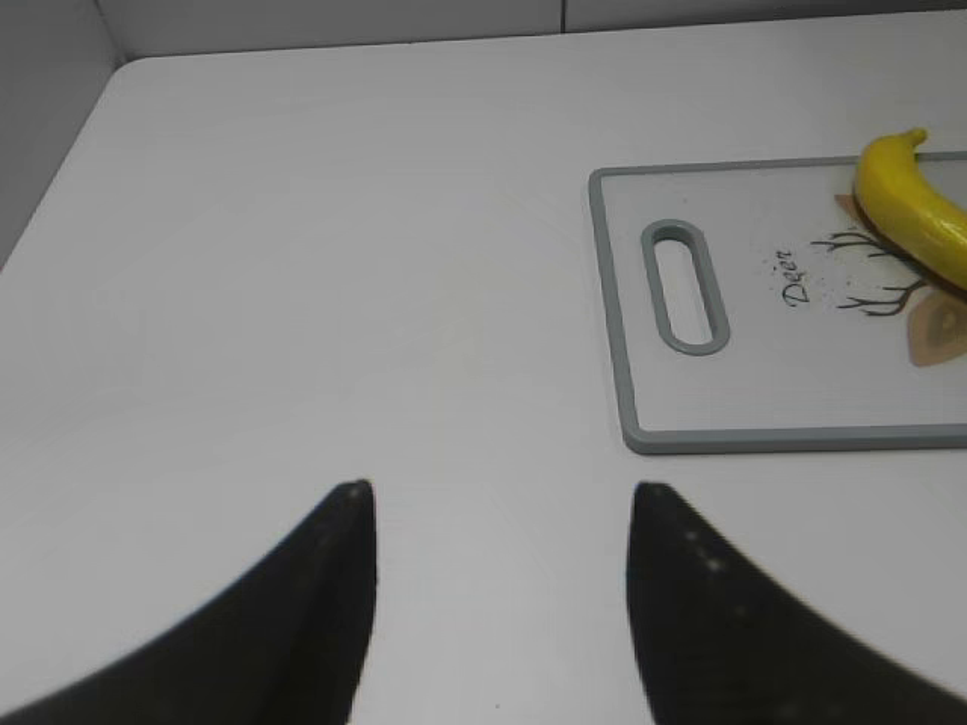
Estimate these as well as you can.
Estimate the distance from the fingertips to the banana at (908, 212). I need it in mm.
417
